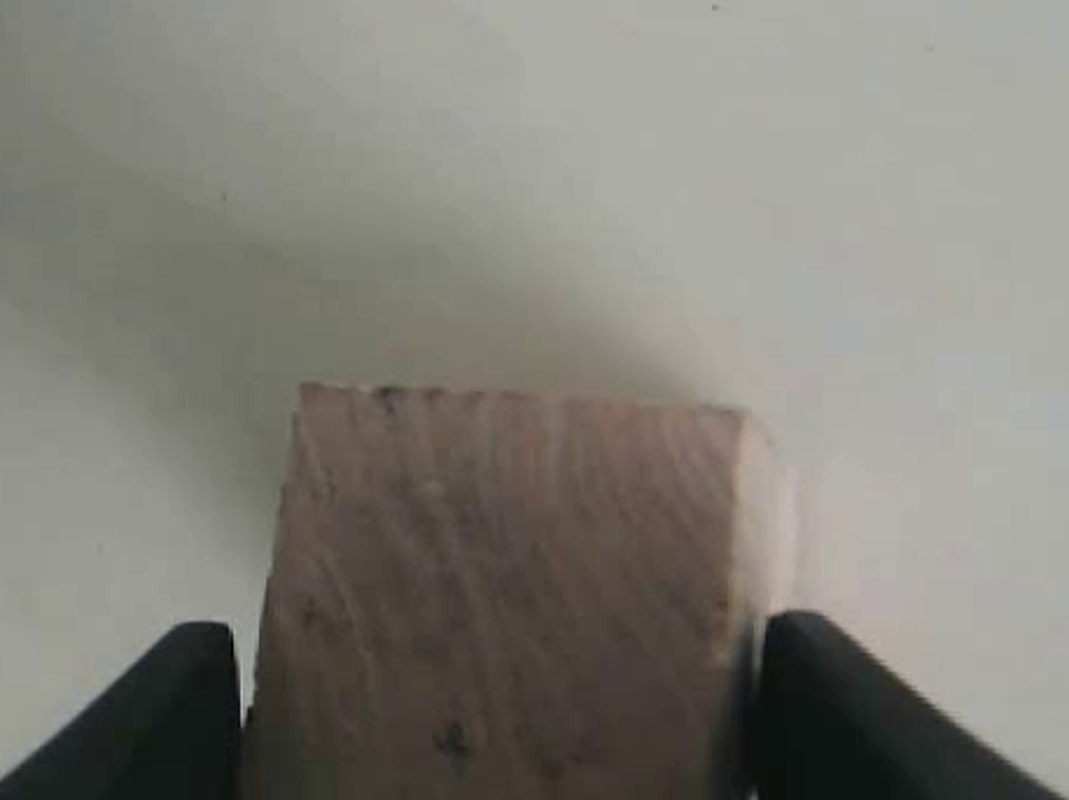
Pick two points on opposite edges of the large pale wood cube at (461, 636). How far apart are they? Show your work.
Actual span ≈ 4.9 cm
Opposite edges: (267, 606), (749, 682)
Span in pixels = √((749 - 267)² + (682 - 606)²) = 488 px
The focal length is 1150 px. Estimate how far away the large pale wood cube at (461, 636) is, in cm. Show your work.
Depth = focal length · actual span / span in pixels = 1150 · 4.9 / 488 = 11.5 cm
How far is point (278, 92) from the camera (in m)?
0.204
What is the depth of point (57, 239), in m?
0.220
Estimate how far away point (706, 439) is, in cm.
11.0
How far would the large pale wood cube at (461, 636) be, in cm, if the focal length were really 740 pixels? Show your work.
Depth = focal length · actual span / span in pixels = 740 · 4.9 / 488 = 7.4 cm
